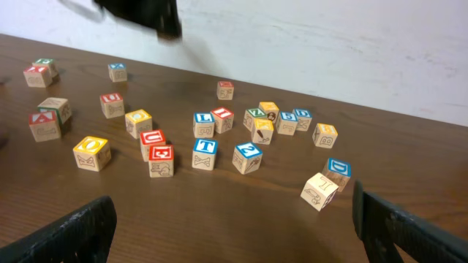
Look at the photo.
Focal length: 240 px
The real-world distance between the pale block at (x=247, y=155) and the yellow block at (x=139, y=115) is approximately 0.175 meters.
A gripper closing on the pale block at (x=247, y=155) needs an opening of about 0.040 meters.
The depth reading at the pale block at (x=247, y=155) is 0.318 meters.
